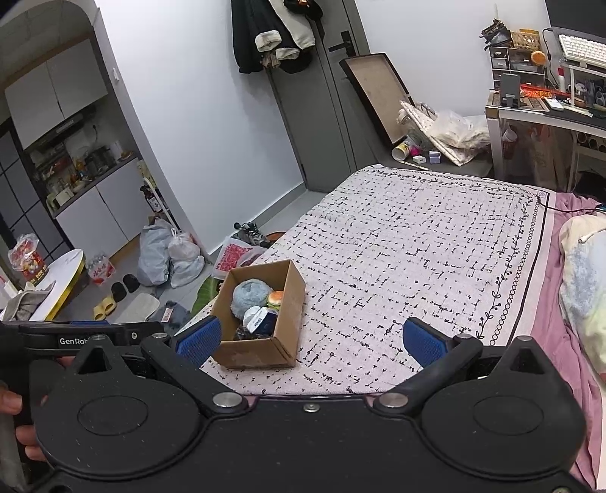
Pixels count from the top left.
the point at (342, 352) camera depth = 18.4 in.
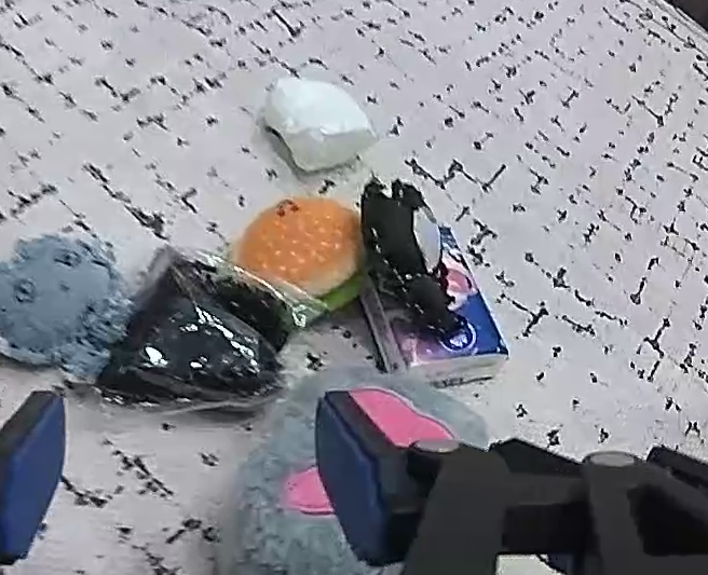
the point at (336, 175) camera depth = 15.6 in.
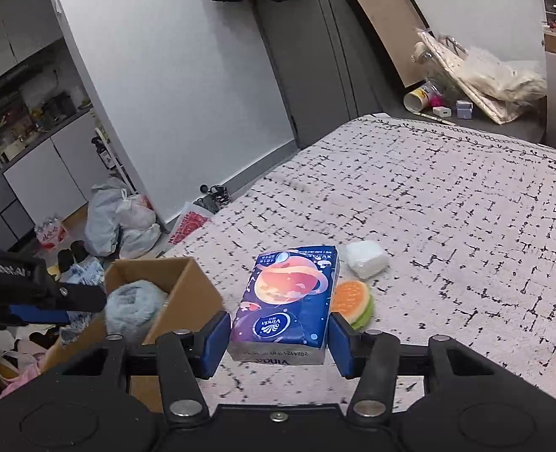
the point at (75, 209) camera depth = 86.3 in.
